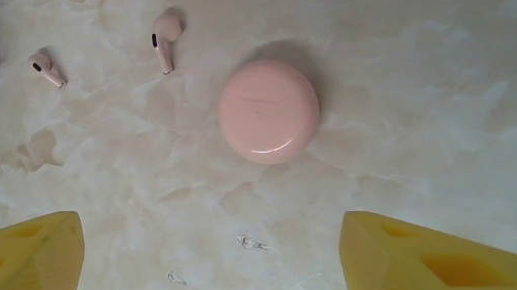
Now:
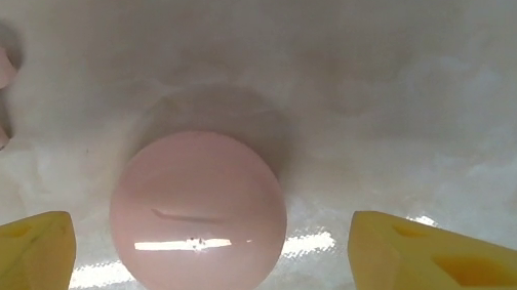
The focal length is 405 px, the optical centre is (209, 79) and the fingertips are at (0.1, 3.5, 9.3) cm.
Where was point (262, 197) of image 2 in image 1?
[305, 97]
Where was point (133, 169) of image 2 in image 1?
[233, 79]
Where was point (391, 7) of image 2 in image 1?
out of view
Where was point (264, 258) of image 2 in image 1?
[299, 129]
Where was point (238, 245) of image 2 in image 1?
[285, 117]
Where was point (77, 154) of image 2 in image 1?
[206, 79]
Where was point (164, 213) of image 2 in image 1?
[245, 98]
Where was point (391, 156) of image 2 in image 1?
[395, 85]
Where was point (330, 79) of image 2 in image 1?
[355, 36]
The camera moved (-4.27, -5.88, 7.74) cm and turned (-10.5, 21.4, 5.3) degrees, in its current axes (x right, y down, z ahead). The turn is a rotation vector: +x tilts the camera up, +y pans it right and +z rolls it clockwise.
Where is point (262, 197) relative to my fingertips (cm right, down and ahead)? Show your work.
In image 1: (305, 97)
Lens distortion: small
Corrected for the turn = (305, 97) rotated by (10.5, -21.4, -5.3) degrees = (149, 20)
Disparity in y = 20 − 197 = -177 px
Pixels from centre = 20 − 79 = -59 px
Depth = (focal length × move down − pixels from centre × move ahead) / disparity = (405 × (-5.88) − (-59) × 7.74) / (-177) = (-2381.4 − (-456.66)) / (-177) = -1924.74 / (-177) = 10.9 cm
Right of the camera = (x − centre x) × depth / focal length = (262 − 209) × 10.9 / 405 = 1.4 cm
Down from the camera = (y − centre y) × depth / focal length = (197 − 79) × 10.9 / 405 = 3.2 cm
Offset = (right, down, depth) − fingertips = (1.4, 3.2, 10.9) − (0.1, 3.5, 9.3) = (1.3, -0.3, 1.6) cm
Is that point where the fingertips would close? maybe
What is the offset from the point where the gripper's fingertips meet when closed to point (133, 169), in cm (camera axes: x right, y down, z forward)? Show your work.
In image 1: (233, 79)
Lens distortion: small
Corrected for the turn = (233, 79) rotated by (10.5, -21.4, -5.3) degrees = (72, 6)
Disparity in y = 6 − 169 = -163 px
Pixels from centre = 6 − 79 = -73 px
Depth = (focal length × move down − pixels from centre × move ahead) / disparity = (405 × (-5.88) − (-73) × 7.74) / (-163) = (-2381.4 − (-565.02)) / (-163) = -1816.38 / (-163) = 11.1 cm
Right of the camera = (x − centre x) × depth / focal length = (133 − 209) × 11.1 / 405 = -2.1 cm
Down from the camera = (y − centre y) × depth / focal length = (169 − 79) × 11.1 / 405 = 2.5 cm
Offset = (right, down, depth) − fingertips = (-2.1, 2.5, 11.1) − (0.1, 3.5, 9.3) = (-2.2, -1.0, 1.8) cm
Is that point where the fingertips would close? no
